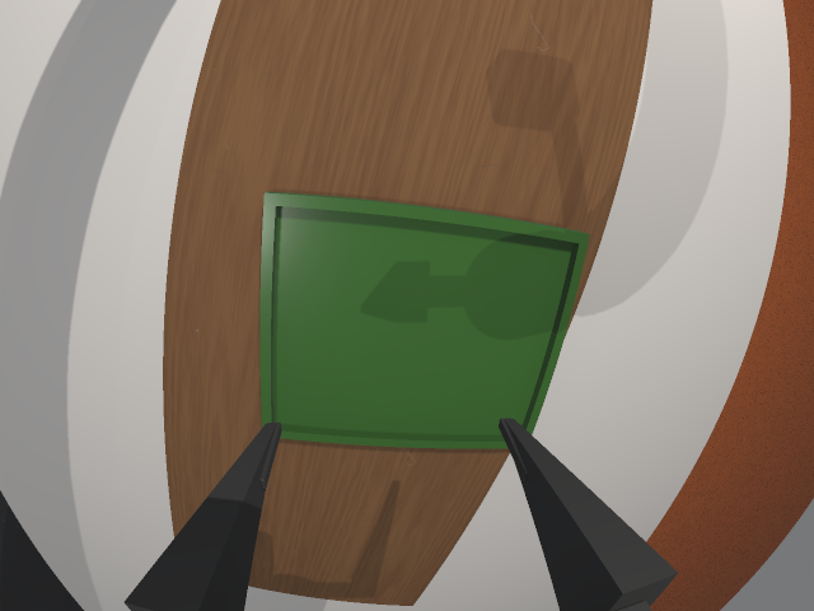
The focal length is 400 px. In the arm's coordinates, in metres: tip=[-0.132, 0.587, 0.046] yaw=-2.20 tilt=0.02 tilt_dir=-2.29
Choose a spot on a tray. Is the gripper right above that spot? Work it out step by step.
Tray: at (408, 321)
Where the gripper would land: (377, 324)
Gap right in the picture ~ 0.019 m
Gap up in the picture ~ 0.001 m
Picture right, in the arm's axes = (cos(yaw), sin(yaw)) = (cos(-2.20), sin(-2.20)) = (-0.589, -0.808)
Picture up, in the arm's axes = (-sin(yaw), cos(yaw)) = (0.808, -0.589)
Move = gap right * picture right + gap up * picture up = 0.019 * (-0.589, -0.808) + 0.001 * (0.808, -0.589) = (-0.010, -0.016) m
Goal = tip + move = (-0.132, 0.587) + (-0.010, -0.016) = (-0.142, 0.571) m
Distance to move = sqrt((-0.010)**2 + (-0.016)**2) = 0.019 m
Lined up (within 0.02 m)? 0.019 < 0.02, so yes
